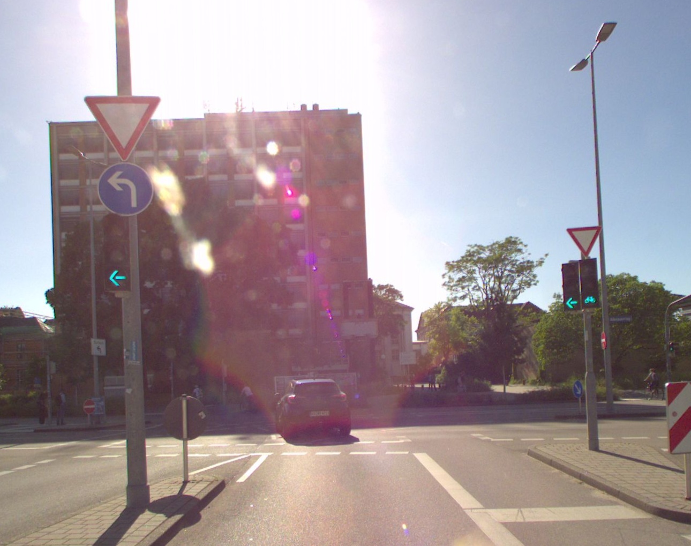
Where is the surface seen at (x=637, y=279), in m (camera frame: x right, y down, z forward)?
(20.29, 0.60, 36.73)

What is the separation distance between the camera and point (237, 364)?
44507 millimetres

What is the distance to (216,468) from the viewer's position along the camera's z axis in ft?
27.8

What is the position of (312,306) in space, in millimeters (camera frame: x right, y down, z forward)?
(-4607, 4763, 71888)

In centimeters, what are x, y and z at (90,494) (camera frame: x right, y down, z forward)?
(-351, 297, 670)

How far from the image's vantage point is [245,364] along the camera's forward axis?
44207mm

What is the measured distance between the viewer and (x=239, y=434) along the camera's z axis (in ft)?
49.1

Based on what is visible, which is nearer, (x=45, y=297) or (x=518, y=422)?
(x=518, y=422)

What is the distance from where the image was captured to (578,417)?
16354 mm

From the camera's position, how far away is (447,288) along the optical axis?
2532 inches

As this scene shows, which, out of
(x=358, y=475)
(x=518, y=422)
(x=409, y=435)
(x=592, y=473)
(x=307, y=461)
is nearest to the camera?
(x=592, y=473)

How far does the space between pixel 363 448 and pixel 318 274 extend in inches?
2473

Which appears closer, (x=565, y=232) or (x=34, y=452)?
(x=565, y=232)

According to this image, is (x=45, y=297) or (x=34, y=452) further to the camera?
(x=45, y=297)

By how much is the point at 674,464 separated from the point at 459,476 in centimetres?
305

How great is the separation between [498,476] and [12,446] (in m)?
14.0

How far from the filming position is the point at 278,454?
989 centimetres

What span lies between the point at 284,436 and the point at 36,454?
235 inches

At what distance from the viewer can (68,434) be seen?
19.0 metres

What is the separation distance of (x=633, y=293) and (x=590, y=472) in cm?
3298

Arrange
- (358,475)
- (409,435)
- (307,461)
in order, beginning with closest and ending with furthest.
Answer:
(358,475) → (307,461) → (409,435)

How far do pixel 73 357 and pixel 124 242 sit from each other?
122 feet

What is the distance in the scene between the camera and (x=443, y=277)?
62.3 m
